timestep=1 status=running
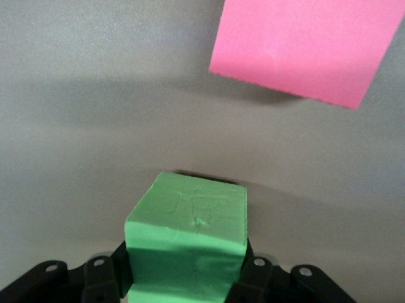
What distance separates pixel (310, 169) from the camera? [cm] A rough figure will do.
16 centimetres

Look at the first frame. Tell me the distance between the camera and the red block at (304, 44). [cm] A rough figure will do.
9 centimetres

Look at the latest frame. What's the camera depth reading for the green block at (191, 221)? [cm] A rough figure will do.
12 centimetres

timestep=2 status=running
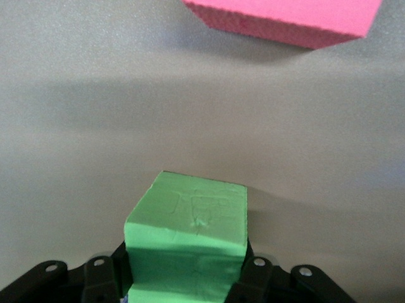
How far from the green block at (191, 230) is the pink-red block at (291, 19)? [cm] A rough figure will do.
9 centimetres

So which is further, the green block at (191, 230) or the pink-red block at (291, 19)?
the green block

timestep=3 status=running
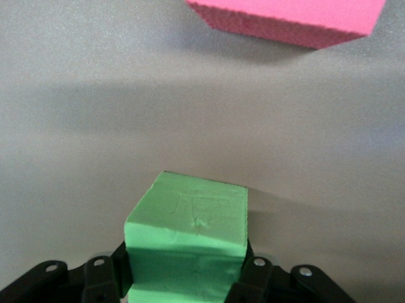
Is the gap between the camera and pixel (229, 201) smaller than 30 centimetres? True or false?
true

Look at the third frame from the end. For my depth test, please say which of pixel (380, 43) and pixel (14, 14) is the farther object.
pixel (14, 14)

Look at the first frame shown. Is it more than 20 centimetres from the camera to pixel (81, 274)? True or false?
false

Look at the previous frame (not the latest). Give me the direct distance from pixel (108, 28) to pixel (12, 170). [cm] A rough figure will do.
14 centimetres

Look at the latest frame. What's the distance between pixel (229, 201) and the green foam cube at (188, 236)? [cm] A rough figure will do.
4 centimetres

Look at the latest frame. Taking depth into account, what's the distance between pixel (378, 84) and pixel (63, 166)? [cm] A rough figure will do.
21 centimetres

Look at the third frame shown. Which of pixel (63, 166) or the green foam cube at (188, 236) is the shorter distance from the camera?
the green foam cube at (188, 236)

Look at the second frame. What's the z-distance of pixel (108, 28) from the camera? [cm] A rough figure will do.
14 centimetres

